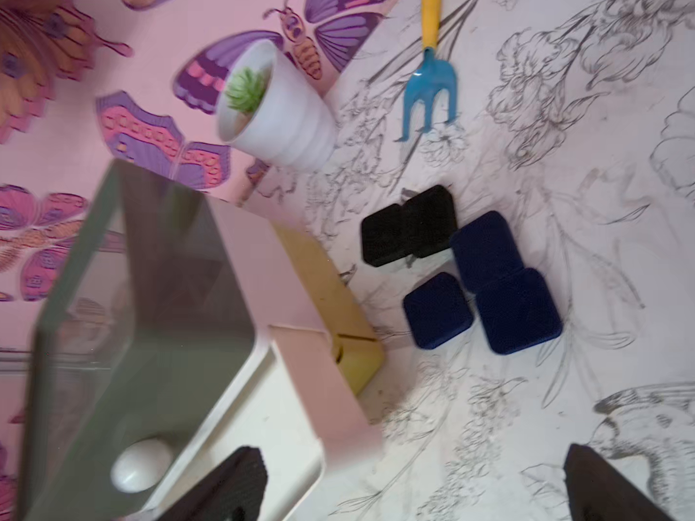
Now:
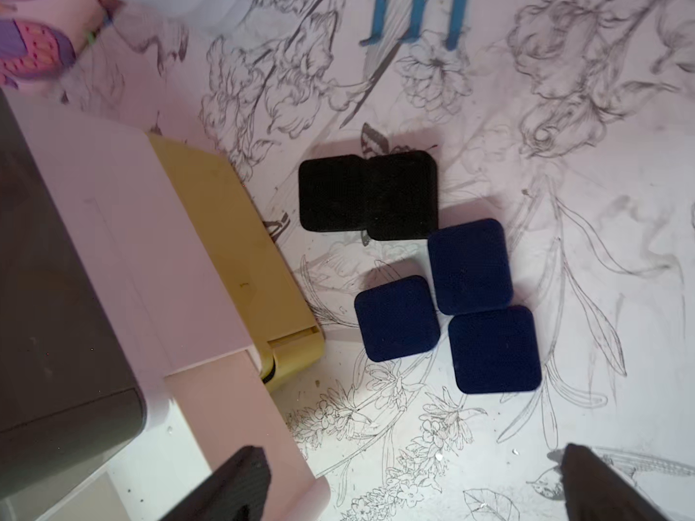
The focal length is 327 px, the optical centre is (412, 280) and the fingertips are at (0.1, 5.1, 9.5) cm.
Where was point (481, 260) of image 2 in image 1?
[490, 241]
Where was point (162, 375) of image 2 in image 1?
[267, 323]
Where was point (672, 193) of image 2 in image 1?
[630, 155]
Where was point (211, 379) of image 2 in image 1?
[298, 344]
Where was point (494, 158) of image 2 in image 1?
[492, 178]
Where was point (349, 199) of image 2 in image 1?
[393, 230]
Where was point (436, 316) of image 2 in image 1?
[468, 302]
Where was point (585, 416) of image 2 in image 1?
[618, 357]
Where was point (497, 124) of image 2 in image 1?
[489, 157]
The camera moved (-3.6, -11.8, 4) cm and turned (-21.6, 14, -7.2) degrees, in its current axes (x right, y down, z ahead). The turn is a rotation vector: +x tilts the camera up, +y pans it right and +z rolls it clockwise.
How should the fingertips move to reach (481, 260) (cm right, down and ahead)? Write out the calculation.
In image 1: (490, 241)
Lens distortion: small
With the camera's turn undone = (490, 241) rotated by (21.6, -14, 7.2) degrees = (425, 113)
Disparity in y = 113 − 260 = -147 px
Pixels from centre = 113 − 280 = -167 px
Depth = (focal length × move down − pixels from centre × move ahead) / disparity = (327 × (-11.8) − (-167) × 4) / (-147) = (-3858.6 − (-668)) / (-147) = -3190.6 / (-147) = 21.7 cm
Right of the camera = (x − centre x) × depth / focal length = (481 − 412) × 21.7 / 327 = 4.6 cm
Down from the camera = (y − centre y) × depth / focal length = (260 − 280) × 21.7 / 327 = -1.3 cm
Offset = (right, down, depth) − fingertips = (4.6, -1.3, 21.7) − (0.1, 5.1, 9.5) = (4.5, -6.4, 12.2) cm
Between the fingers? no
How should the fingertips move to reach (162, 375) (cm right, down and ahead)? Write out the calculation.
In image 1: (267, 323)
Lens distortion: small
With the camera's turn undone = (267, 323) rotated by (21.6, -14, 7.2) degrees = (152, 166)
Disparity in y = 166 − 375 = -209 px
Pixels from centre = 166 − 280 = -114 px
Depth = (focal length × move down − pixels from centre × move ahead) / disparity = (327 × (-11.8) − (-114) × 4) / (-209) = (-3858.6 − (-456)) / (-209) = -3402.6 / (-209) = 16.3 cm
Right of the camera ≈ -12.5 cm
Down from the camera ≈ 4.4 cm
Offset = (right, down, depth) − fingertips = (-12.5, 4.4, 16.3) − (0.1, 5.1, 9.5) = (-12.6, -0.7, 6.8) cm
Between the fingers? no
